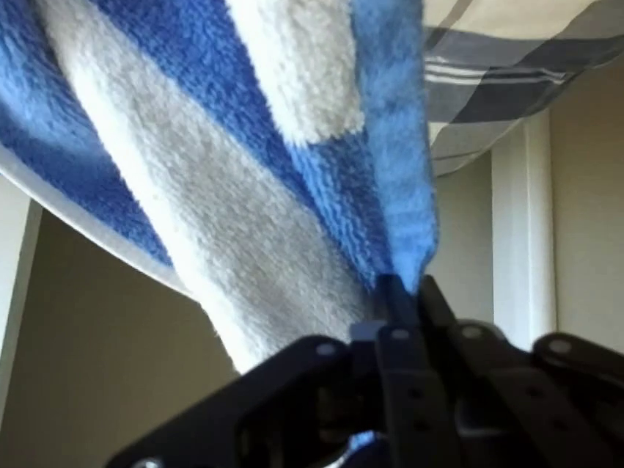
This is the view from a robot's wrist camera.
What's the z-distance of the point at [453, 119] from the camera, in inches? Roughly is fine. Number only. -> 20
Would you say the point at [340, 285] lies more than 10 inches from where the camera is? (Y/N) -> N.
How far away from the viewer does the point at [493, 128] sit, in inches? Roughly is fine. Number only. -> 21
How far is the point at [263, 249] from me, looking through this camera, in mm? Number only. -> 170
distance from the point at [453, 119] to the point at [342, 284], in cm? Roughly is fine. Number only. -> 38
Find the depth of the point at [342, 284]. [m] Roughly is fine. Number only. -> 0.17
